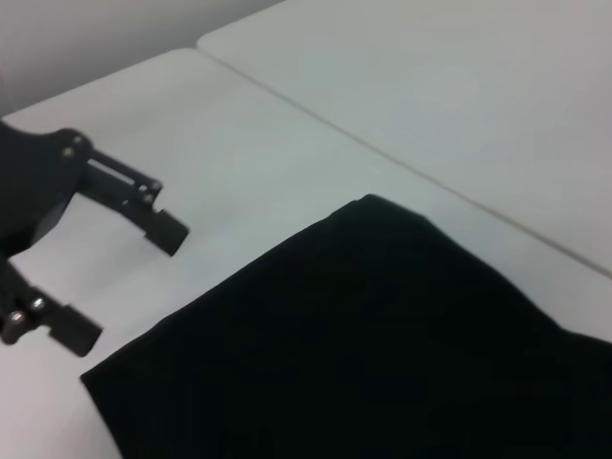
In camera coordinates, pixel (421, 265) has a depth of 40.6 cm.
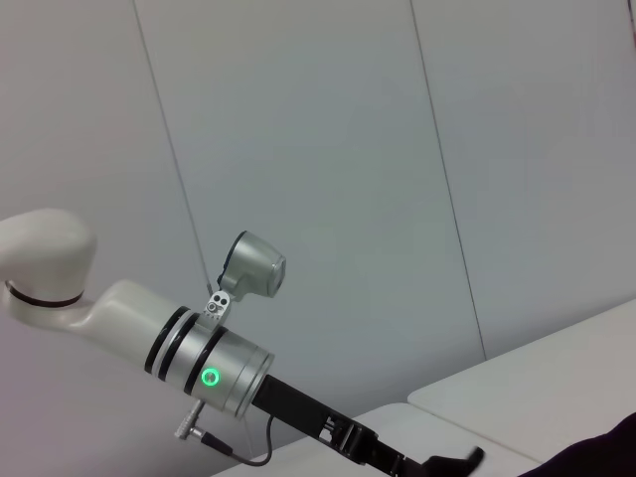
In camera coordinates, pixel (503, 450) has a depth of 63.5 cm.
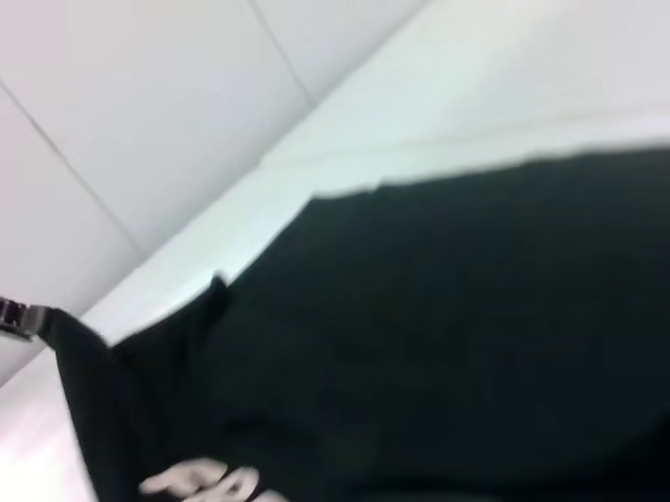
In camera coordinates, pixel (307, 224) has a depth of 68.5 cm.
